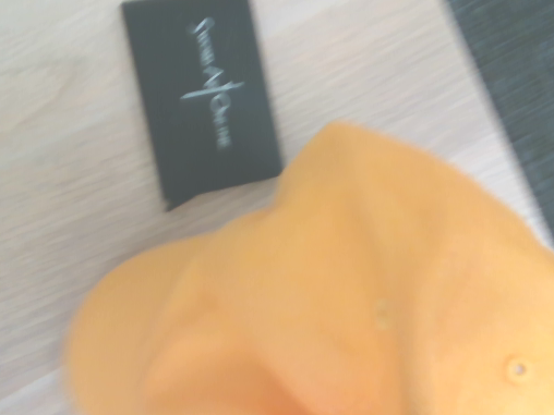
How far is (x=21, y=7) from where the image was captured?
0.323m

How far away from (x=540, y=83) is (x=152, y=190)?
93.0 cm

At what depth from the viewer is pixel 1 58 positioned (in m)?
0.321

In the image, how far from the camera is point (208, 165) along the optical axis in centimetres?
33.0

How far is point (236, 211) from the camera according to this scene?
0.338m

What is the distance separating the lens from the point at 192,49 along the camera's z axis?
0.329m

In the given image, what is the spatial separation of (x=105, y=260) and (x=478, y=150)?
0.203 metres

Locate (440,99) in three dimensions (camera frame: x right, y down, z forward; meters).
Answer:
(0.086, -0.057, 0.353)

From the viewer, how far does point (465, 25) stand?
1.082 metres

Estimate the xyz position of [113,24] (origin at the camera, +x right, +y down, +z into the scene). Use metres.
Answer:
(-0.081, -0.092, 0.329)

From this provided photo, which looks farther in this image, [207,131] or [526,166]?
[526,166]

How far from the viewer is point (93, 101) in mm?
326

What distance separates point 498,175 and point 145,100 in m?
0.190

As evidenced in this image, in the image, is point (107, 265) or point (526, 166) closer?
point (107, 265)

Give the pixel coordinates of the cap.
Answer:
[372, 327]

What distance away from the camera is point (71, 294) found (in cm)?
32.5

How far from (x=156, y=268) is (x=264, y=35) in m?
0.132
